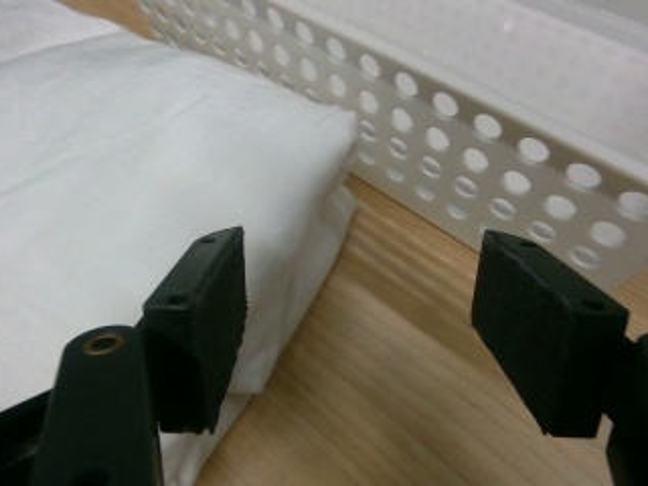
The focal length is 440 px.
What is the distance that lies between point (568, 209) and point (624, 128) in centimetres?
12.2

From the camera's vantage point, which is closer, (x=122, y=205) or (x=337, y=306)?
(x=122, y=205)

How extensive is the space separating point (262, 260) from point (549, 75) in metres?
0.20

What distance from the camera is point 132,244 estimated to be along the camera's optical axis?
140mm

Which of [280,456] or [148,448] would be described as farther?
[280,456]

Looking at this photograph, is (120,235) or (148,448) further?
(120,235)

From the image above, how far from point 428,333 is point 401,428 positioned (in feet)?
0.12

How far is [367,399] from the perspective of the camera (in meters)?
0.16

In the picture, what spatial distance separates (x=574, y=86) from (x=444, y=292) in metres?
0.15

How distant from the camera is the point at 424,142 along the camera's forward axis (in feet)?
0.54

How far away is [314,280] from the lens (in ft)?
0.58

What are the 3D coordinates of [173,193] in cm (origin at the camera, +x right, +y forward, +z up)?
(-5.3, 15.3, 1.7)

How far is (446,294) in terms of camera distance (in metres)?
0.18

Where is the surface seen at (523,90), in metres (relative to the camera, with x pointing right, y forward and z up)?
(0.108, 0.238, 0.083)

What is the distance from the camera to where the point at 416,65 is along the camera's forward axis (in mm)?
139

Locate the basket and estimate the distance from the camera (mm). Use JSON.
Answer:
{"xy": [519, 152], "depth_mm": 134}

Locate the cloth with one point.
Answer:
(94, 203)

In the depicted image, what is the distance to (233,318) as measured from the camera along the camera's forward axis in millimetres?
91

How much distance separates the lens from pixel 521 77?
243mm
